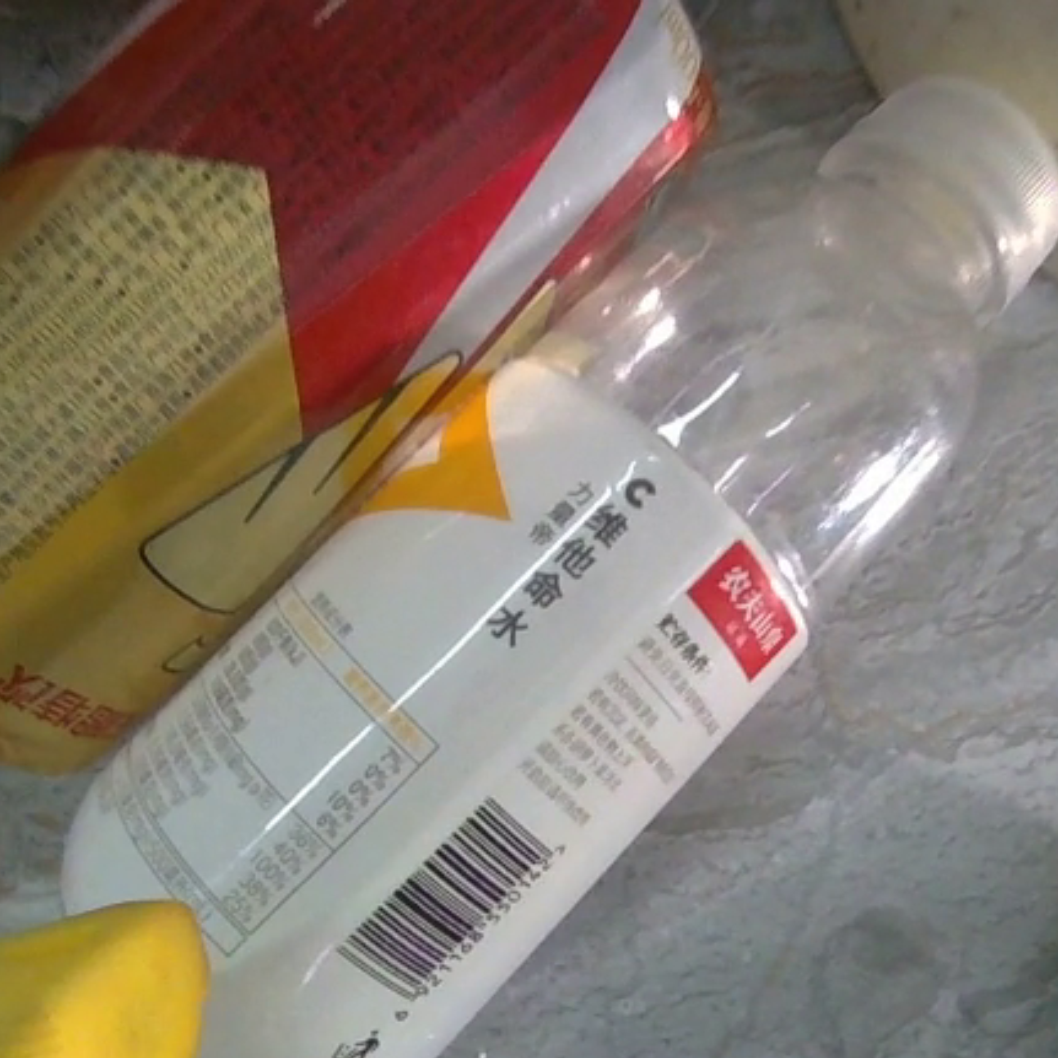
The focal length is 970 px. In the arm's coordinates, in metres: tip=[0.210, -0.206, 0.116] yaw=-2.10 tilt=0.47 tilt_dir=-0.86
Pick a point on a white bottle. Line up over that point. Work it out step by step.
White bottle: at (543, 740)
Where the gripper would land: (591, 846)
Error right in the image ~ -0.007 m
Error up in the image ~ 0.016 m
Image right, in the arm's axes = (cos(yaw), sin(yaw)) = (cos(-2.10), sin(-2.10)) = (-0.505, -0.863)
Image up, in the arm's axes = (-sin(yaw), cos(yaw)) = (0.863, -0.505)
Move = error right * image right + error up * image up = -0.007 * (-0.505, -0.863) + 0.016 * (0.863, -0.505) = (0.017, -0.002) m
Goal = tip + move = (0.210, -0.206) + (0.017, -0.002) = (0.227, -0.208) m
Length of the move = sqrt(0.017**2 + (-0.002)**2) = 0.017 m
Lined up before moving (within 0.02 m)? 0.017 < 0.02, so yes
